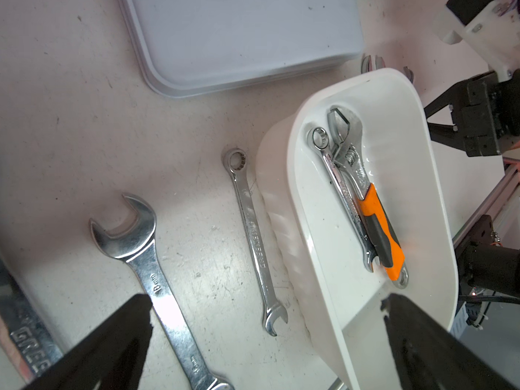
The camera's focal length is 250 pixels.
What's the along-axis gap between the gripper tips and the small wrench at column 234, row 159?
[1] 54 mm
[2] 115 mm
2
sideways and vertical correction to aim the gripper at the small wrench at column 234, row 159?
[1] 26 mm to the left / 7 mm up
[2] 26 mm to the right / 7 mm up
1
